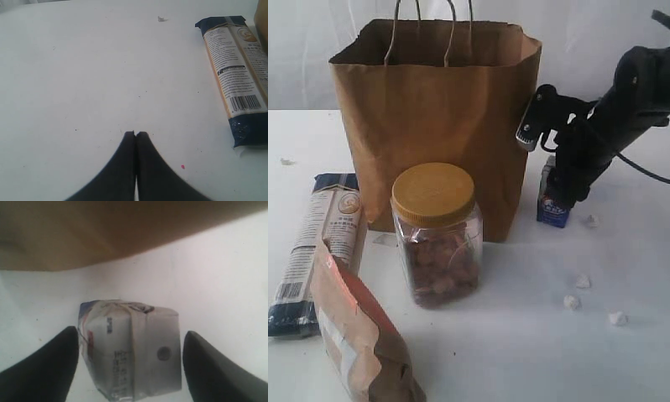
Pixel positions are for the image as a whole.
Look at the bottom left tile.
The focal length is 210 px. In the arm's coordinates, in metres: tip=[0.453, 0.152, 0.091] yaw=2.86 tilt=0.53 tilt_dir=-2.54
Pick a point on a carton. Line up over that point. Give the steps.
Carton: pixel (134, 347)
Where the gripper would land: (132, 347)
Offset right in the image: about -0.009 m
Offset up in the image: about 0.005 m
Image right, in the arm's axes = (cos(yaw), sin(yaw)) = (cos(2.86), sin(2.86)) = (-0.961, 0.278)
Image up, in the arm's axes = (-sin(yaw), cos(yaw)) = (-0.278, -0.961)
Move = offset right * image right + offset up * image up = -0.009 * (-0.961, 0.278) + 0.005 * (-0.278, -0.961) = (0.007, -0.007) m
Goal = tip + move = (0.453, 0.152) + (0.007, -0.007) = (0.460, 0.145) m
Distance to move = sqrt(0.007^2 + (-0.007)^2) = 0.010 m
Lined up before the move (within 0.02 m)? 0.010 < 0.02, so yes
